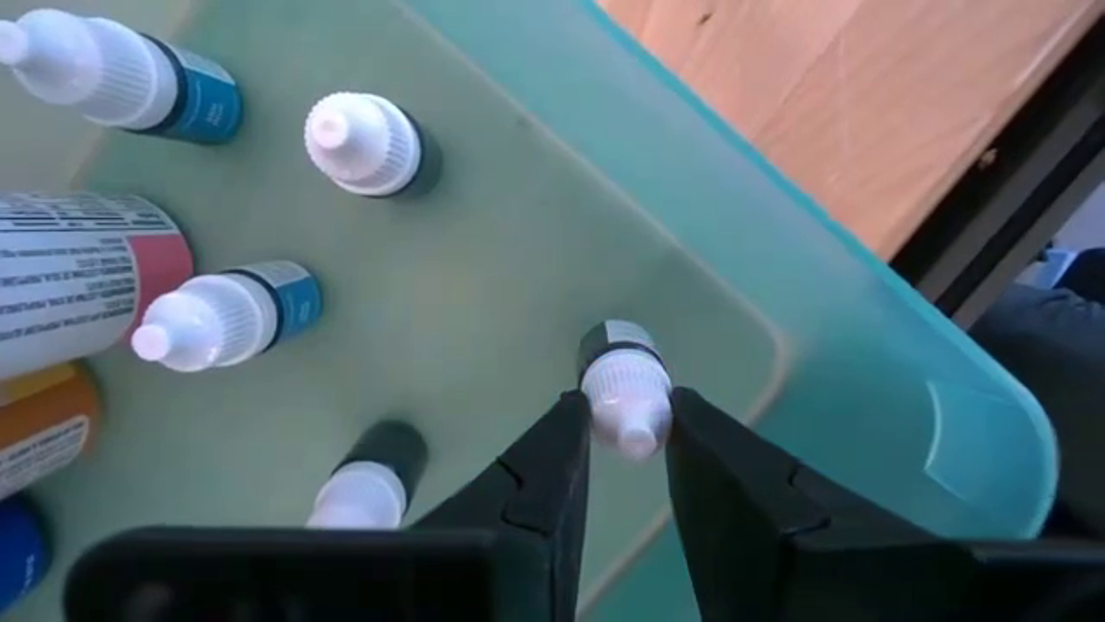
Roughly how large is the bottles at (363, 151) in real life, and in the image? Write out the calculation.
True span: about 1.8 cm
Edge pixels: (363, 94), (363, 196)
Span in the image = 196 - 94 = 102 px
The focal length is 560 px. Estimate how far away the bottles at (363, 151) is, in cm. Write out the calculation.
Distance from the camera = focal length * true span / span in the image = 560 * 1.8 / 102 = 9.9 cm
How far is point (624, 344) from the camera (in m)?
0.12
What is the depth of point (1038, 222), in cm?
14.3
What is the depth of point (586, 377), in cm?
10.9
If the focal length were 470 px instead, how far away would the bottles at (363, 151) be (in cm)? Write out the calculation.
Distance from the camera = focal length * true span / span in the image = 470 * 1.8 / 102 = 8.3 cm
